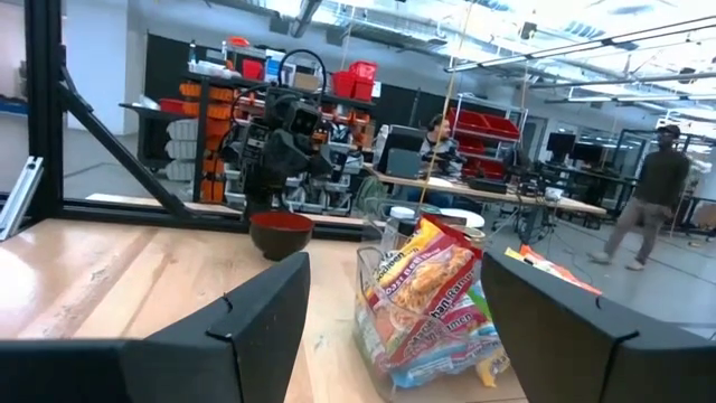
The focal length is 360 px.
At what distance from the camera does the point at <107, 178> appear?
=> 3.565 m.
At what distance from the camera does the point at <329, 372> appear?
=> 0.382 m.
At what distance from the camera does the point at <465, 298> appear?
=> 0.354 m.
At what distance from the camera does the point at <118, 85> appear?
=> 4.496 m.
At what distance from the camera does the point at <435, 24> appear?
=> 4.829 m.
